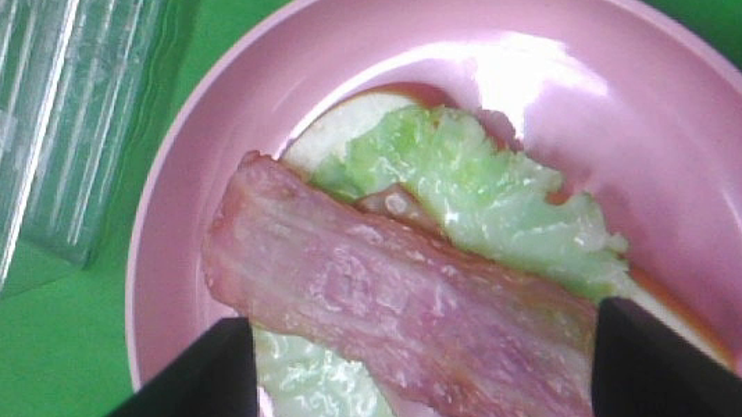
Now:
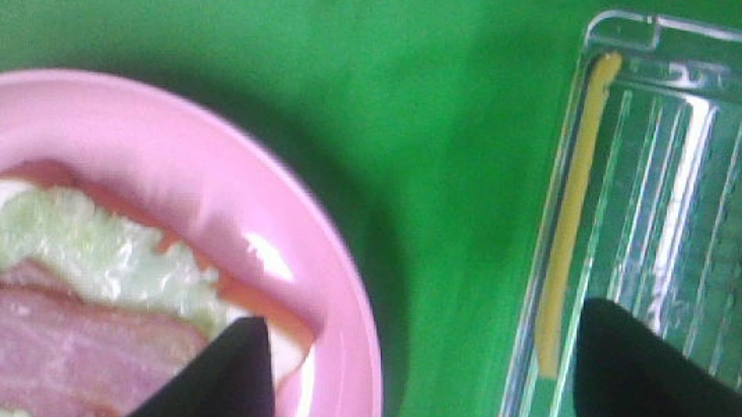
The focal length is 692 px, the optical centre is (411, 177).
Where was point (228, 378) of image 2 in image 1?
on the gripper
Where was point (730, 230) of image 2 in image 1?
out of view
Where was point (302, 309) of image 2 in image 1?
[718, 314]
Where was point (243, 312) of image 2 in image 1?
[653, 301]
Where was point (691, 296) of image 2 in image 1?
out of view
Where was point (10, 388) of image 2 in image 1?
[353, 333]
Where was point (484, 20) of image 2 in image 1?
out of view
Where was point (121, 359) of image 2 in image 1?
[489, 325]
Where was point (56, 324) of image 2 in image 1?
[419, 266]
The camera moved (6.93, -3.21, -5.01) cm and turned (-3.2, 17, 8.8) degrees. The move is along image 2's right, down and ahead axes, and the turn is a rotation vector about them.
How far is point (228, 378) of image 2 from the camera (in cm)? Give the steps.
Same point in image 1: it moves with the camera, so can't triangulate
Depth by eye ~ 9.6 cm
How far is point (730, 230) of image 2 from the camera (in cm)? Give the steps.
Same point in image 1: out of view, so can't triangulate
Depth by eye ~ 26.4 cm
